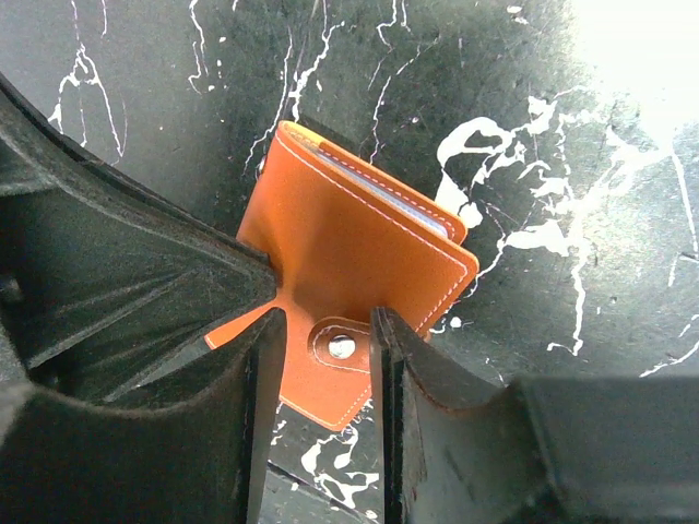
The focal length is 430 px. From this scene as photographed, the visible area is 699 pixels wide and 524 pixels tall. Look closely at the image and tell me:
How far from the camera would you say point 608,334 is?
14.6 centimetres

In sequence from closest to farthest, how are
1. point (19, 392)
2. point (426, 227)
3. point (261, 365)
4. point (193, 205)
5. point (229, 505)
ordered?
1. point (19, 392)
2. point (229, 505)
3. point (261, 365)
4. point (426, 227)
5. point (193, 205)

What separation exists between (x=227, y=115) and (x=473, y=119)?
85 millimetres

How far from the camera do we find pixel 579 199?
0.129 meters

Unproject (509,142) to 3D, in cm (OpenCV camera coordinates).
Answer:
(4.8, -3.7, 12.8)

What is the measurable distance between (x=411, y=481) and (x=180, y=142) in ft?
0.482

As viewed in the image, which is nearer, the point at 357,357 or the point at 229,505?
the point at 229,505

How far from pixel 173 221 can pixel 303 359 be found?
80 mm

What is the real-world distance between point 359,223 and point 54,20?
0.139 m

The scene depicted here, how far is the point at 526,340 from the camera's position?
0.514 ft

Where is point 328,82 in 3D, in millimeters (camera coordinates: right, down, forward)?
(-7, -59, 137)

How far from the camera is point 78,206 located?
0.321 ft

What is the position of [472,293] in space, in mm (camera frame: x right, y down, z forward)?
(44, 10, 155)

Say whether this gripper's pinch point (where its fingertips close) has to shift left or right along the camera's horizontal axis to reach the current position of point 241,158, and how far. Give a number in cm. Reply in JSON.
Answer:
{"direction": "left", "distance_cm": 3.2}

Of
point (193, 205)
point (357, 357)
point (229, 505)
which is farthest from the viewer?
point (193, 205)

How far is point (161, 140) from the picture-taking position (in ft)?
0.549

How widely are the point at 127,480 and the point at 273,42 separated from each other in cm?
13.1

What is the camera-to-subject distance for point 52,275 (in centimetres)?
10.2

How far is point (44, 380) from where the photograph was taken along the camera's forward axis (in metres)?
0.106

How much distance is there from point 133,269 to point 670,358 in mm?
171

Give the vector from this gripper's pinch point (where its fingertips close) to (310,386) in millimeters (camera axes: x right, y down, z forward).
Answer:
(-8, 33, 27)

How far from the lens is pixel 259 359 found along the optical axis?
0.324ft

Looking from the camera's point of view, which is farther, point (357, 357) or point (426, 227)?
point (357, 357)

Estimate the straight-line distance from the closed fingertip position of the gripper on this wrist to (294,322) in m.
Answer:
0.020

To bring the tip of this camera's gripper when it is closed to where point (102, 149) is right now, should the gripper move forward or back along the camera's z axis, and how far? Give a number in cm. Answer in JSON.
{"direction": "forward", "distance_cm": 3.0}

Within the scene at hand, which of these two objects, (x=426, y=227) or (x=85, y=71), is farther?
(x=85, y=71)

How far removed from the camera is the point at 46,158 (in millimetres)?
83
